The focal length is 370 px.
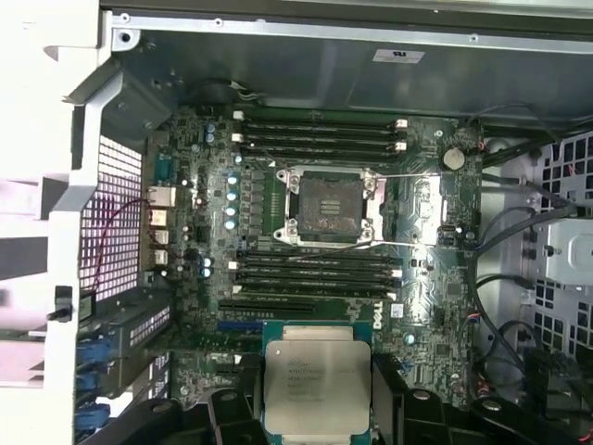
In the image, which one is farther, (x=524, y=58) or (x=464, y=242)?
(x=464, y=242)

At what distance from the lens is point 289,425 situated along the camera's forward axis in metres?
0.143

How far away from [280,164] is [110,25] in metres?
0.180

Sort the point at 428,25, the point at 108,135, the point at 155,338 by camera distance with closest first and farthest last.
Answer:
the point at 428,25 < the point at 108,135 < the point at 155,338

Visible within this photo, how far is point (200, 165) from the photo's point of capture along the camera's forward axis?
13.61 inches

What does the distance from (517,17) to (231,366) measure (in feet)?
1.115

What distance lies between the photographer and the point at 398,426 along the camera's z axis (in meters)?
0.104

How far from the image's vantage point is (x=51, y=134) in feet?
1.182

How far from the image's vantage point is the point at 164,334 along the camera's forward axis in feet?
1.033

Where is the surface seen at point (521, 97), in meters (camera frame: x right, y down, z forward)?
(0.182, -0.105, 0.294)

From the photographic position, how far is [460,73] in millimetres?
252

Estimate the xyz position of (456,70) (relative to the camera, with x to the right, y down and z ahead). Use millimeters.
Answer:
(110, -107, 250)

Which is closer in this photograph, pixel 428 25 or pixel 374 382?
pixel 374 382

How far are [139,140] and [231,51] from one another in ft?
0.388

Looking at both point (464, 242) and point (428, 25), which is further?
point (464, 242)

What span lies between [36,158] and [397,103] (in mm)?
353

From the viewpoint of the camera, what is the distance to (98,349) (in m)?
0.224

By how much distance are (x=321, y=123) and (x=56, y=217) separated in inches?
9.11

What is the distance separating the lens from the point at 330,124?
1.127 feet

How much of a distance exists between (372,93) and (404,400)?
254mm

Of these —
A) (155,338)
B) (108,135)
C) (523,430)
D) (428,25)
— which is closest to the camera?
(523,430)

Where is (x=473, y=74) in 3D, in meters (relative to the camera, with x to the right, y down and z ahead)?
(0.123, -0.105, 0.251)

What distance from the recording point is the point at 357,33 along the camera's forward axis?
0.197 m
